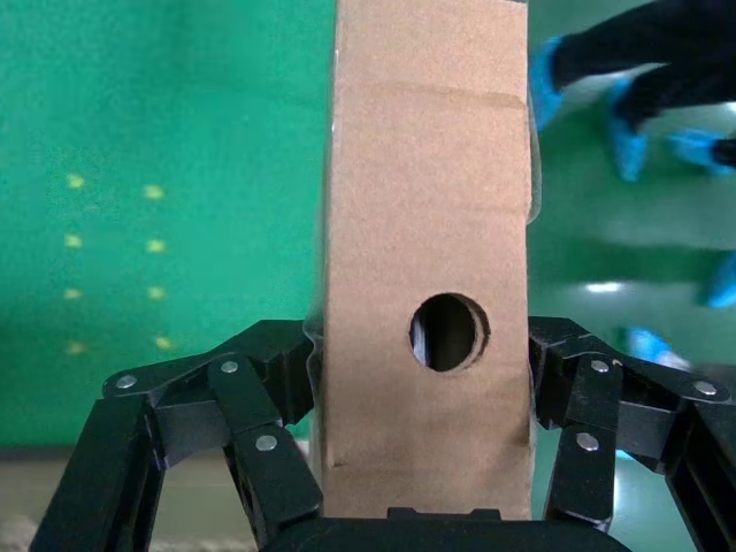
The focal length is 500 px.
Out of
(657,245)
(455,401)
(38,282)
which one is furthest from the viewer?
(657,245)

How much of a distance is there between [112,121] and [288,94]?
0.189 metres

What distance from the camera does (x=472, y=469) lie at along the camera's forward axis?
0.122 meters

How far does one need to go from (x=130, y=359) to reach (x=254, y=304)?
0.445 feet

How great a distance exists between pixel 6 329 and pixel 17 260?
0.225ft

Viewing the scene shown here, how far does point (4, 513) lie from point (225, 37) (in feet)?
1.713

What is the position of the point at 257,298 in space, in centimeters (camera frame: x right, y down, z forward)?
(-12.1, 2.5, 55.7)

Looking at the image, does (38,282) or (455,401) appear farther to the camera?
(38,282)

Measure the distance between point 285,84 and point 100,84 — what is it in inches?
7.58

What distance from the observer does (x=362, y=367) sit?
0.120 metres

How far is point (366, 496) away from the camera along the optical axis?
120 mm

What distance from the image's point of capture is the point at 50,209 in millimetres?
519

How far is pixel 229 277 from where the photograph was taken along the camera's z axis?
553 mm

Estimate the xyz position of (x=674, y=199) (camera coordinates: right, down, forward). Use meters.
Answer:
(0.503, -0.125, 0.798)

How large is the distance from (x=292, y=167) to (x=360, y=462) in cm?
49.9

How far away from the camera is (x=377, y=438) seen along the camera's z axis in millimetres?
120

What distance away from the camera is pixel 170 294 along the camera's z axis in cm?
53.7

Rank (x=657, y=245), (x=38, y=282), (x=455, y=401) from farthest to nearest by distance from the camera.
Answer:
(x=657, y=245), (x=38, y=282), (x=455, y=401)

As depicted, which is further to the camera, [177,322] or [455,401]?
[177,322]

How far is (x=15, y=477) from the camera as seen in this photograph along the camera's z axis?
1.560 feet

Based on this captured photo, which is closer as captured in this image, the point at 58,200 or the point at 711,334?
the point at 58,200

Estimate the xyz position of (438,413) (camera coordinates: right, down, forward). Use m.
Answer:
(0.017, 0.034, 0.122)

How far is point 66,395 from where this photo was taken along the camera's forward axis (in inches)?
19.92
